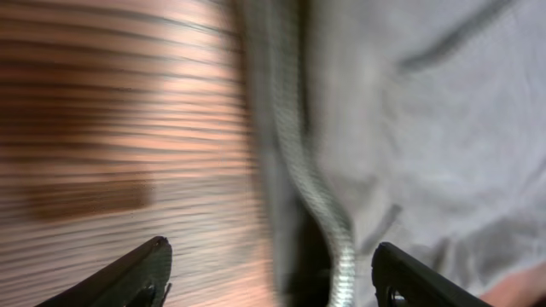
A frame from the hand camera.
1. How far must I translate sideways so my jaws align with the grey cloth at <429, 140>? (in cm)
9.9 centimetres to the right
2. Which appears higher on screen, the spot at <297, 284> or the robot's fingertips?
the robot's fingertips
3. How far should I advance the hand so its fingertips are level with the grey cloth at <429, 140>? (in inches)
~3.6 inches
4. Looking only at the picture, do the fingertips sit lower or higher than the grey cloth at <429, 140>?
lower
